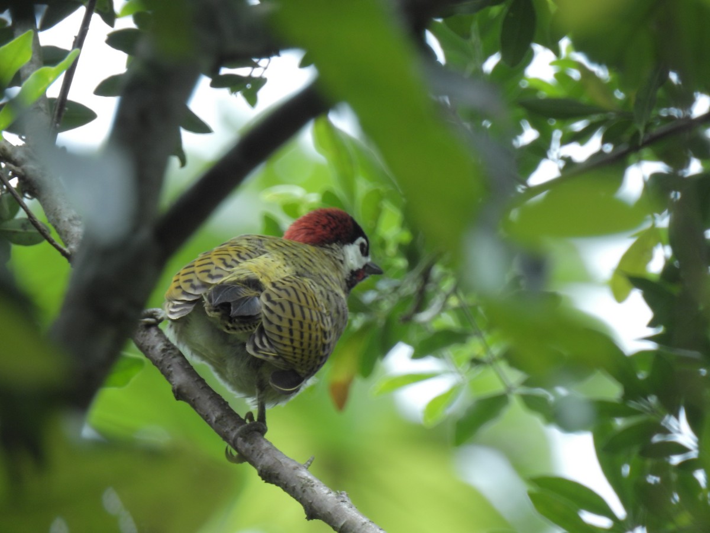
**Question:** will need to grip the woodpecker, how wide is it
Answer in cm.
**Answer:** 7.0 centimeters.

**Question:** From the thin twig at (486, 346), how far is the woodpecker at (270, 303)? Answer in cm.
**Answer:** 9.8 centimeters.

